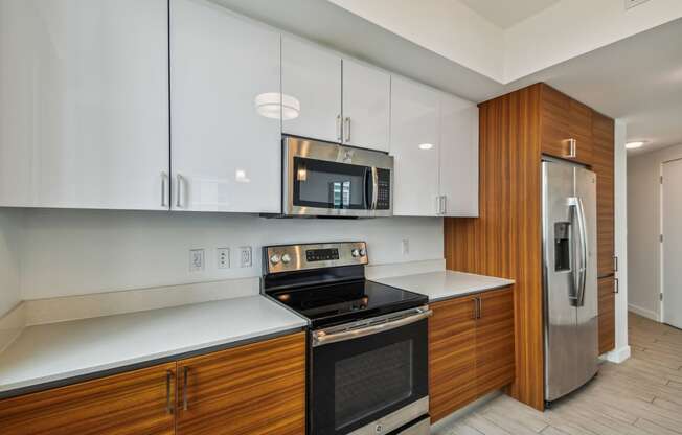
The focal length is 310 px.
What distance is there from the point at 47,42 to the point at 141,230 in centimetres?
80

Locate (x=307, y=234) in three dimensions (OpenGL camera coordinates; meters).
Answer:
(-0.22, -0.11, -2.00)

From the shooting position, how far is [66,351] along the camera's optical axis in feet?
3.41

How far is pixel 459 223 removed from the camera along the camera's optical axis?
2.67 meters

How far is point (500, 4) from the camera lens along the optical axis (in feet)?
6.28

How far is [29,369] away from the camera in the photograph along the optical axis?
0.91 metres

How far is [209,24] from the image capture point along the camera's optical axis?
1370 mm

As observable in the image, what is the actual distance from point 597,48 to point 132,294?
108 inches

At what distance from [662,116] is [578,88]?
4.49 ft

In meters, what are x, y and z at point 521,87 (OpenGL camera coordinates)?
(1.29, 0.93, -2.22)

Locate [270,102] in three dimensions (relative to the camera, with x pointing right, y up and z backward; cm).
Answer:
(-34, 56, -152)

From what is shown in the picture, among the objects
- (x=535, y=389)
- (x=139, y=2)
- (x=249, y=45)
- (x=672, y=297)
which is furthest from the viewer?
(x=672, y=297)

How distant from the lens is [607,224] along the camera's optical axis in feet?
9.16

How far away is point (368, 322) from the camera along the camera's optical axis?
4.85 ft

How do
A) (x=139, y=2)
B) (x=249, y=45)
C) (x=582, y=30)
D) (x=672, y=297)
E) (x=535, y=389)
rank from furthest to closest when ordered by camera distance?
(x=672, y=297) > (x=535, y=389) > (x=582, y=30) > (x=249, y=45) > (x=139, y=2)

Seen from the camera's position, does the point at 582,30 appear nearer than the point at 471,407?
Yes

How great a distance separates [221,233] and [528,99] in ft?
7.37

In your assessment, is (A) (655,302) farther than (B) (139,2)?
Yes

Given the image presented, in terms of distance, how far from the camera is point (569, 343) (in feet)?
7.32

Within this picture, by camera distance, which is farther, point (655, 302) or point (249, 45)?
point (655, 302)

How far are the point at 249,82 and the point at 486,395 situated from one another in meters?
2.57

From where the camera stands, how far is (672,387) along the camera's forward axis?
2.44 m

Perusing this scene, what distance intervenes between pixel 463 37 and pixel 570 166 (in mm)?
1233
